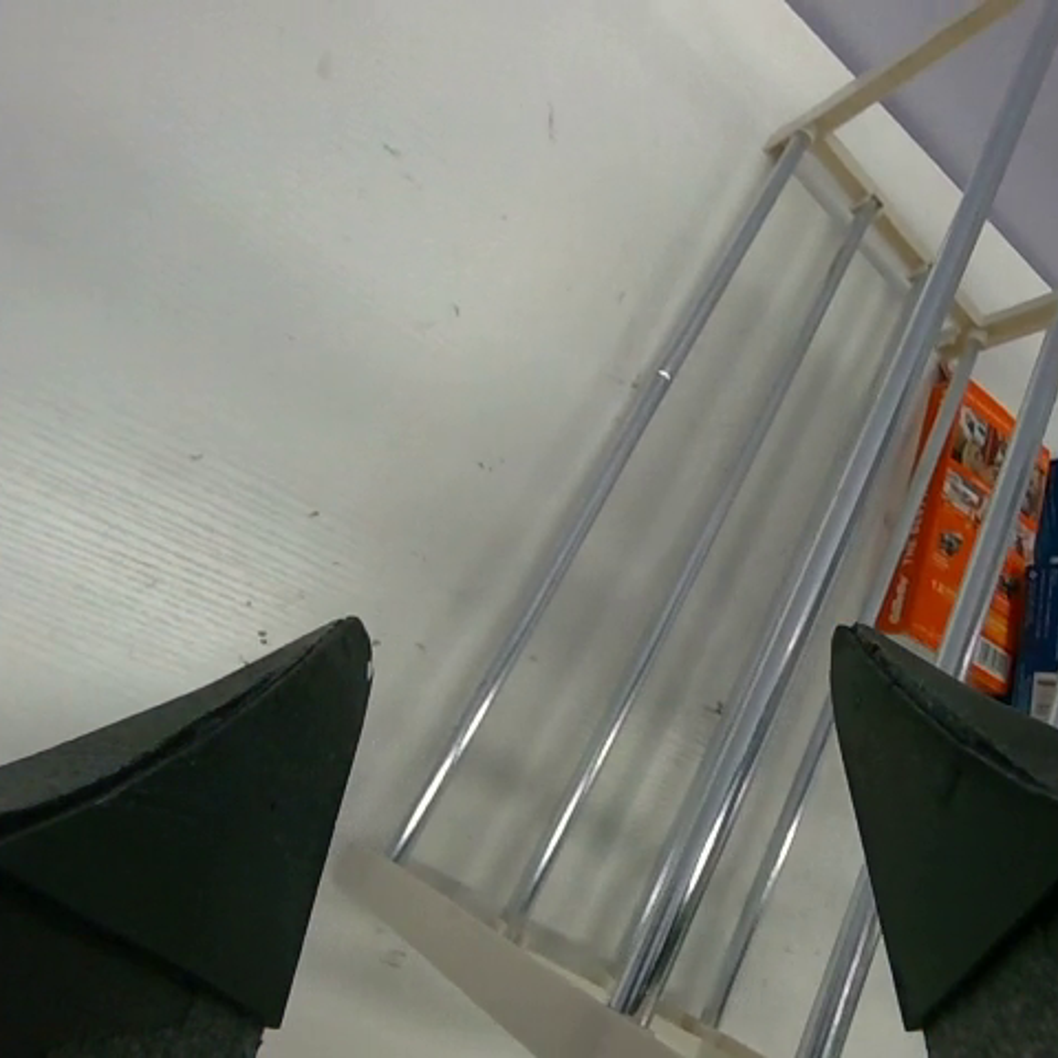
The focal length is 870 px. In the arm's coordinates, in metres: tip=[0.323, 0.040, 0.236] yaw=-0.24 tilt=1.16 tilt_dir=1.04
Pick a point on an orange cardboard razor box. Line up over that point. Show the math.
Orange cardboard razor box: pixel (929, 578)
Spot straight below the gripper: (311, 669)
Gap right in the image ≈ 0.332 m
Gap up in the image ≈ 0.062 m
Image right, in the arm's axes = (cos(yaw), sin(yaw)) = (cos(-0.24), sin(-0.24)) = (0.971, -0.238)
Image up, in the arm's axes = (-sin(yaw), cos(yaw)) = (0.238, 0.971)
Move = gap right × image right + gap up × image up = 0.332 × (0.971, -0.238) + 0.062 × (0.238, 0.971) = (0.337, -0.019) m
Target = tip + move = (0.323, 0.040) + (0.337, -0.019) = (0.660, 0.021) m
Length of the move = √(0.337² + (-0.019)²) = 0.338 m
Lined up already (within 0.02 m)? 0.338 ≥ 0.02, so no
